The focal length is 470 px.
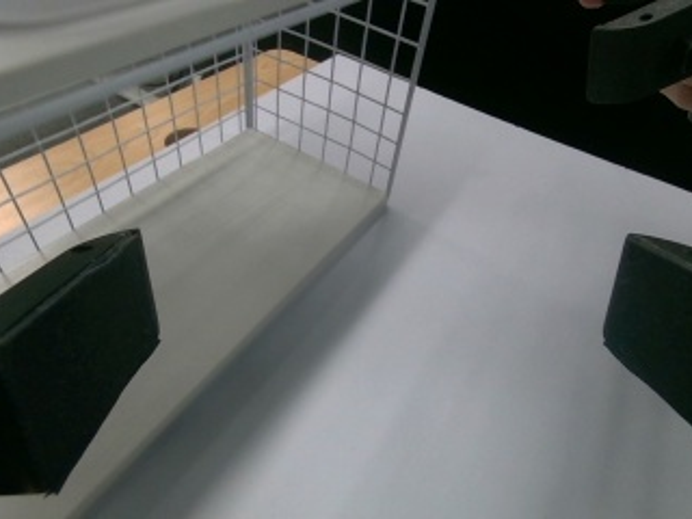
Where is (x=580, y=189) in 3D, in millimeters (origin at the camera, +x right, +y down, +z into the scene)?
(234, -70, 464)

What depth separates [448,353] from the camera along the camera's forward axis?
12.24 inches

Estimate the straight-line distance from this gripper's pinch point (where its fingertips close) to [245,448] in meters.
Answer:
0.181

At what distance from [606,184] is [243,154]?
361mm

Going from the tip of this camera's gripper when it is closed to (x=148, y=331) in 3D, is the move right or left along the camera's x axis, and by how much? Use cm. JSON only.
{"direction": "left", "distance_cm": 4.4}

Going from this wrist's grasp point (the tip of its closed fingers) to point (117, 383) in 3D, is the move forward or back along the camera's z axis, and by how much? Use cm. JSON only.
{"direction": "back", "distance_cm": 3.9}

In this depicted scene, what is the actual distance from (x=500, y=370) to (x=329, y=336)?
0.374ft

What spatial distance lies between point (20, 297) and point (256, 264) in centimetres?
26.4

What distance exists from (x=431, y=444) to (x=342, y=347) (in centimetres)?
8.0

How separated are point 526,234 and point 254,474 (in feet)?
0.964

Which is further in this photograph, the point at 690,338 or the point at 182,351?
the point at 182,351

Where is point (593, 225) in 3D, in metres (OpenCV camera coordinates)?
(0.226, -0.031, 0.424)

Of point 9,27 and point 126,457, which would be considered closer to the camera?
point 9,27

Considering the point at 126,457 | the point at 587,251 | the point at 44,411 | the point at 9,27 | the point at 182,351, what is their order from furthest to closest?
the point at 587,251
the point at 182,351
the point at 126,457
the point at 9,27
the point at 44,411

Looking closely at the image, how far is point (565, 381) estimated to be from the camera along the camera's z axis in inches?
12.09

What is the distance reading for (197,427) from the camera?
257 mm

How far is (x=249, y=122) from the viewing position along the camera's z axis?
1.444 ft

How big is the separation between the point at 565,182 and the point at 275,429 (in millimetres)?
375

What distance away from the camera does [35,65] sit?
0.113 m

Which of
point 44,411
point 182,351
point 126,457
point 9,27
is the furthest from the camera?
point 182,351

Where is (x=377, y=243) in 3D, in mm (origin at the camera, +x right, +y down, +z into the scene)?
(25, -13, 377)

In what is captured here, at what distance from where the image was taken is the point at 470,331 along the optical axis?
1.069 feet

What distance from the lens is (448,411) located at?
281 millimetres

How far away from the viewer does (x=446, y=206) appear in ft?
1.379

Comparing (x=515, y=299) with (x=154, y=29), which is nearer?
(x=154, y=29)

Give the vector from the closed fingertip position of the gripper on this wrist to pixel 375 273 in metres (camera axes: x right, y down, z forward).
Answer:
(0.011, 0.004, 0.240)

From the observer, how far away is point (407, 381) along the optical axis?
0.960 feet
